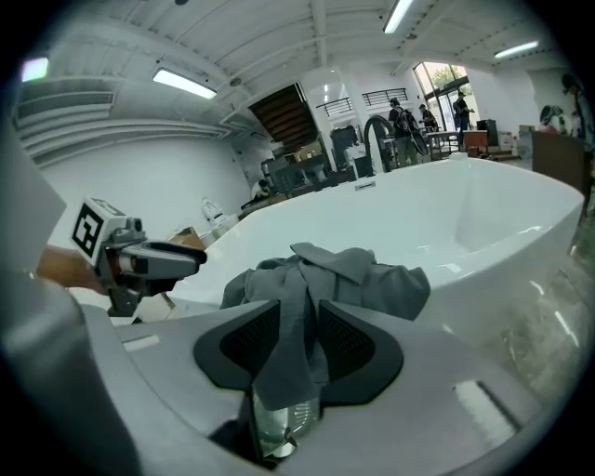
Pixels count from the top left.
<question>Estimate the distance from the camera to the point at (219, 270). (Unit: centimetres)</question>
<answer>53.6 cm</answer>
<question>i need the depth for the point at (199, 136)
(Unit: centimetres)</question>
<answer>252.6 cm</answer>
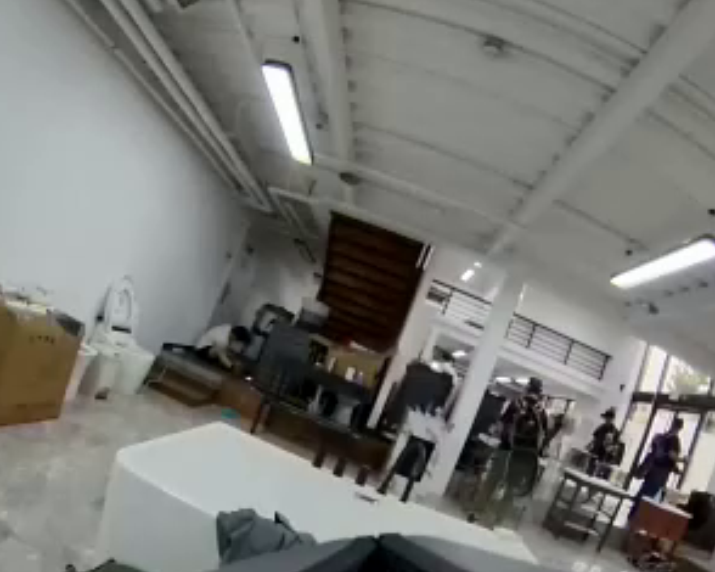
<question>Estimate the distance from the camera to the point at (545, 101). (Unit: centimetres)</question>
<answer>203.7 cm</answer>
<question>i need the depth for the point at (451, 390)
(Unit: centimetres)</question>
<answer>395.3 cm</answer>
